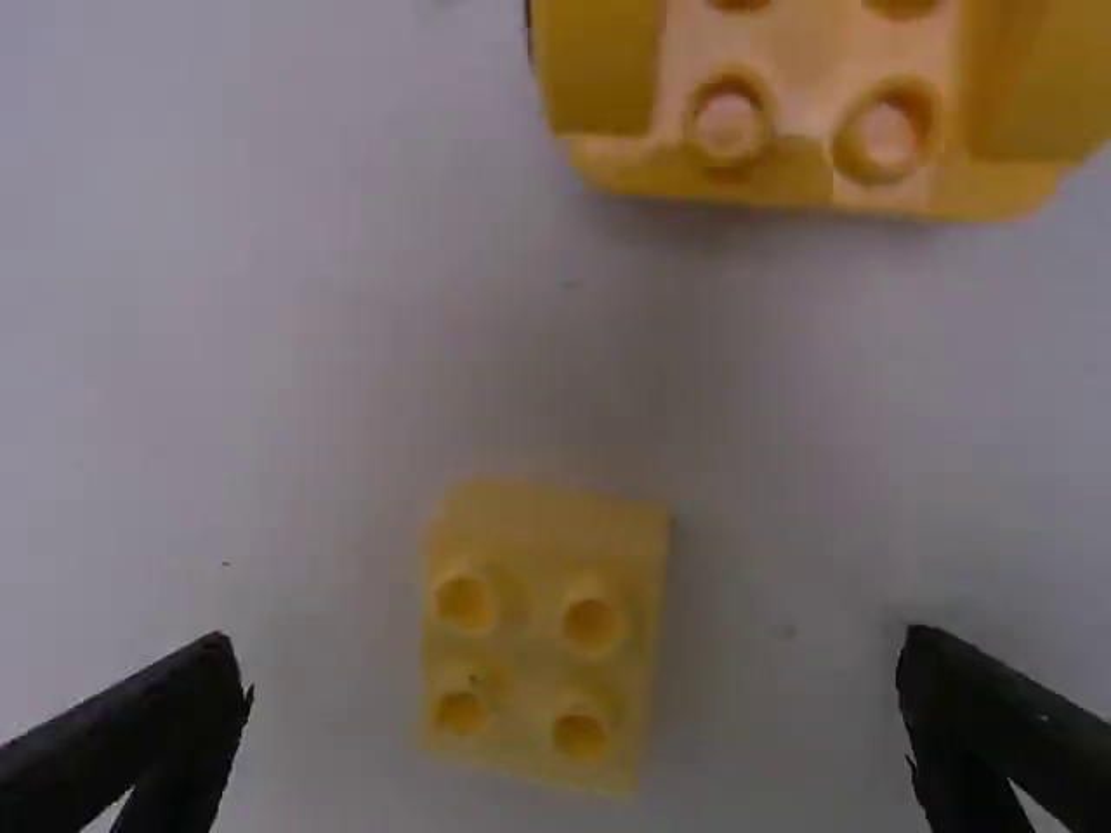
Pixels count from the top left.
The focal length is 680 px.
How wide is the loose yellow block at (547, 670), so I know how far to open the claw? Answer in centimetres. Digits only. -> 3.1
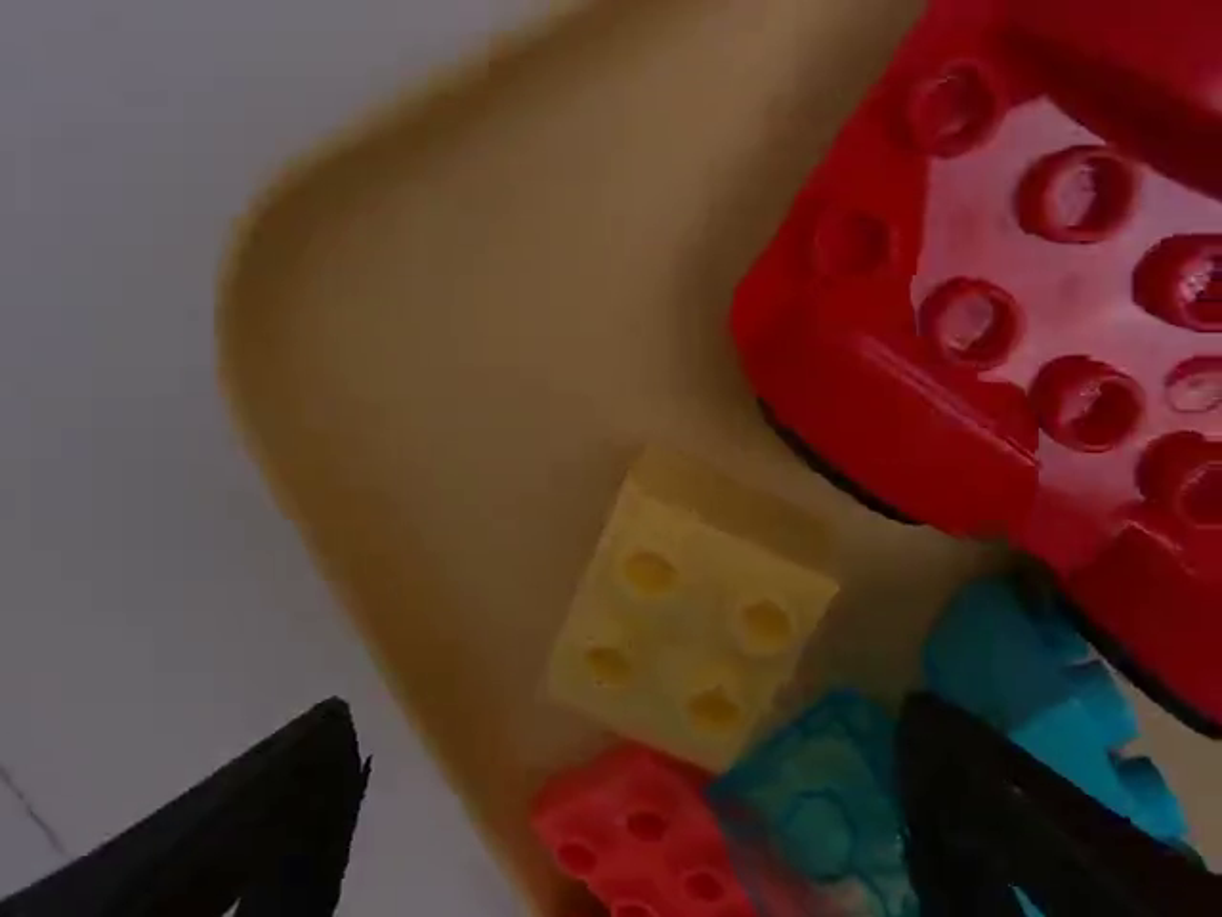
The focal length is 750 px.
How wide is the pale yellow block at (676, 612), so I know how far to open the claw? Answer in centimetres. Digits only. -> 3.4
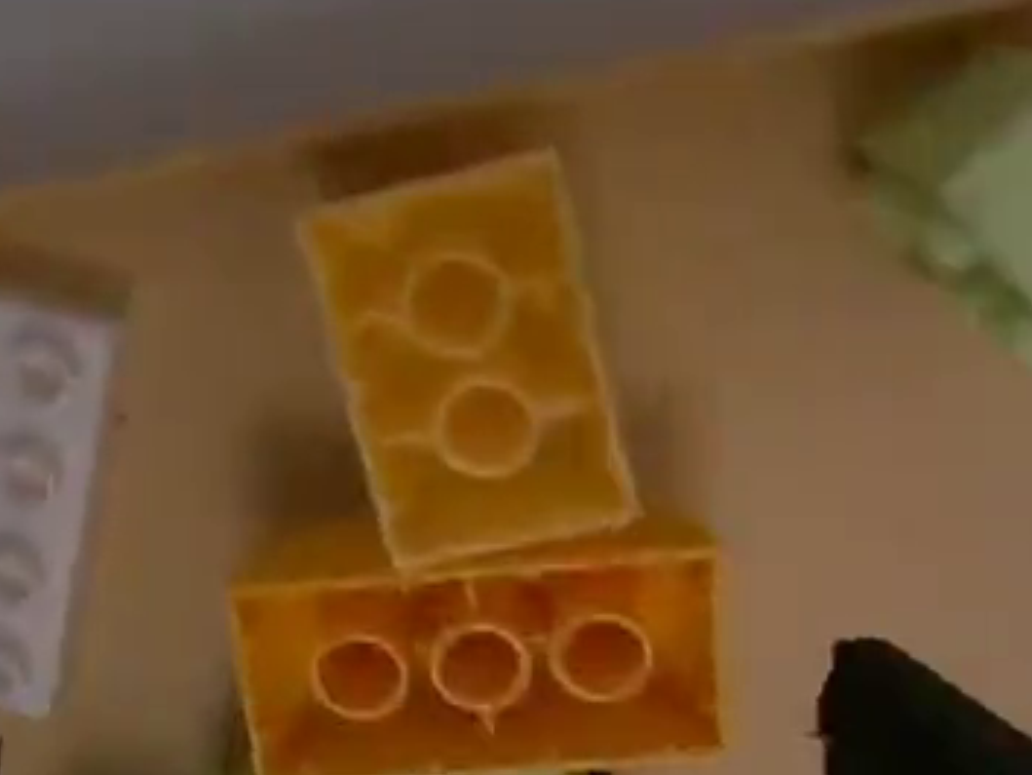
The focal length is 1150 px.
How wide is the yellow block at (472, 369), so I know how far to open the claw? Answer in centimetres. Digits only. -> 3.1
